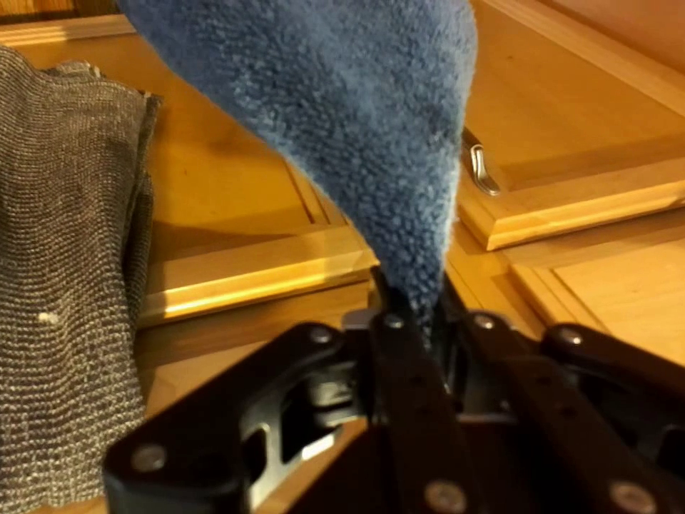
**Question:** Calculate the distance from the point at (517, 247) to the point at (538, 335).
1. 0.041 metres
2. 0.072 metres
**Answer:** 2

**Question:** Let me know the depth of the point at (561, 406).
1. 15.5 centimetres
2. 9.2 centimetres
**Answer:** 2

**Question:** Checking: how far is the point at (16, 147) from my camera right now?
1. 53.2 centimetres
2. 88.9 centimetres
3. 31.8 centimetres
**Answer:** 3

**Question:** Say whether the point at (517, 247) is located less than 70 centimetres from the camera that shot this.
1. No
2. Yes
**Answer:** 2

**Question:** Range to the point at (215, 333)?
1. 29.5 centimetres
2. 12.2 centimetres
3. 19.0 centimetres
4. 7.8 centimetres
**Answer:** 1

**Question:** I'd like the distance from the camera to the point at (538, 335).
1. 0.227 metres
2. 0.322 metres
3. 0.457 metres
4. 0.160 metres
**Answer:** 2

